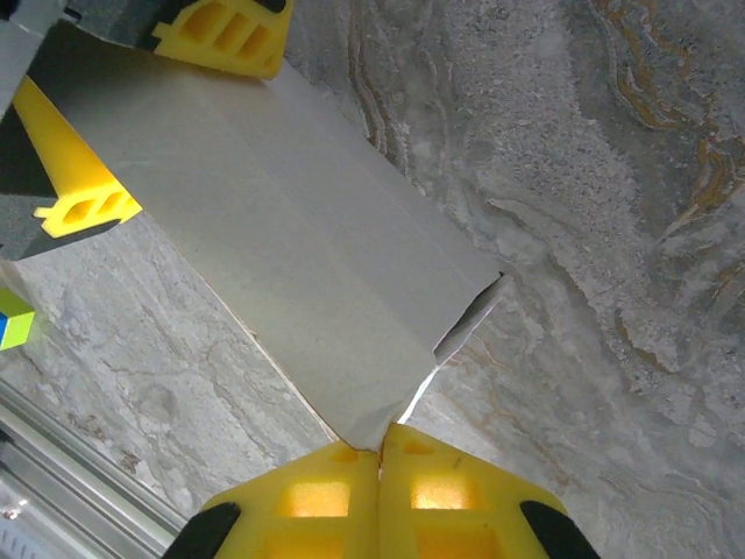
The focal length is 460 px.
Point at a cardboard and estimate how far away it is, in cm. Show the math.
Pixel: (353, 282)
Opposite edges: (99, 42), (436, 368)
Apparent size = sqrt((436 - 99)**2 + (368 - 42)**2) = 469 px
Physical size ~ 11.0 cm
Depth = focal length * physical size / apparent size = 460 * 11.0 / 469 = 10.8 cm
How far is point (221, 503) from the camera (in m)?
0.064
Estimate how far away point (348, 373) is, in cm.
9.1
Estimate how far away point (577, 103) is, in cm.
20.6
